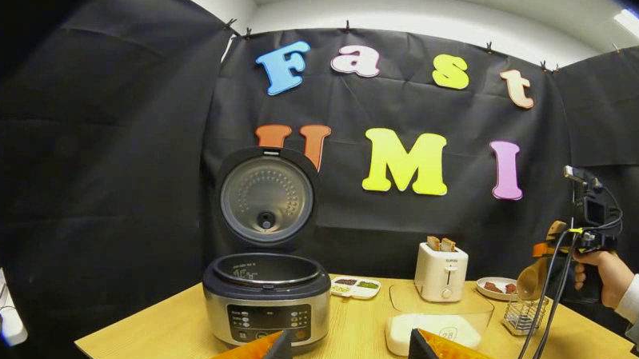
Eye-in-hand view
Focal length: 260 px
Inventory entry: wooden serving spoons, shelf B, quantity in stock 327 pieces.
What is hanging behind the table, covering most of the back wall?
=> Black cloth with colourful letters
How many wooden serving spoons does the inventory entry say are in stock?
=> The entry says 327 pieces are in stock.
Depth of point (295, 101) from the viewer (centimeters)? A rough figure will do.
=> 110
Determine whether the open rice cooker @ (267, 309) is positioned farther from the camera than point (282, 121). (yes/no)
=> No.
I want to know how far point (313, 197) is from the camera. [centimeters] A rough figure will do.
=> 55
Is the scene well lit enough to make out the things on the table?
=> Yes, the table and the things on it are lit well enough to make out.
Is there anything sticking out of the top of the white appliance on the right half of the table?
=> Yes, what looks like browned bread is sticking out of the top.
